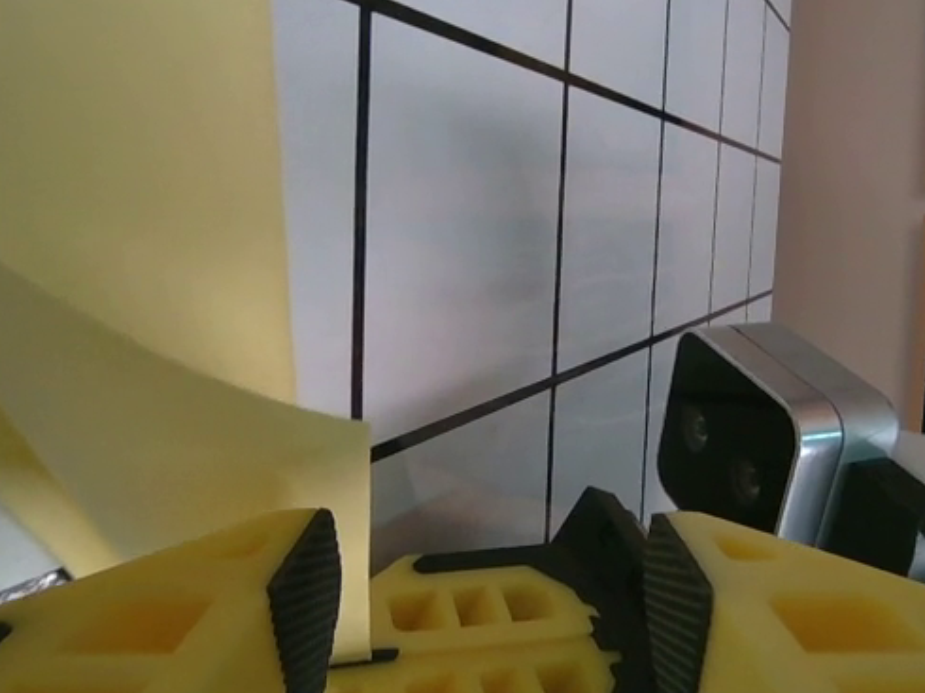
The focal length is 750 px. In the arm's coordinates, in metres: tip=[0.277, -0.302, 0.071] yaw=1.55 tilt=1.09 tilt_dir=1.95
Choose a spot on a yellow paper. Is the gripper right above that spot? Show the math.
Yellow paper: pixel (84, 191)
Where the gripper would land: (176, 460)
Gap right in the picture ≈ -0.012 m
Gap up in the picture ≈ 0.045 m
Picture right, in the arm's axes = (cos(yaw), sin(yaw)) = (cos(1.55), sin(1.55)) = (0.021, 1.000)
Picture up, in the arm's axes = (-sin(yaw), cos(yaw)) = (-1.000, 0.021)
Move = gap right × picture right + gap up × picture up = -0.012 × (0.021, 1.000) + 0.045 × (-1.000, 0.021) = (-0.045, -0.011) m
Goal = tip + move = (0.277, -0.302) + (-0.045, -0.011) = (0.232, -0.313) m
Length of the move = √((-0.045)² + (-0.011)²) = 0.046 m
Lined up (within 0.02 m)? 0.046 ≥ 0.02, so no
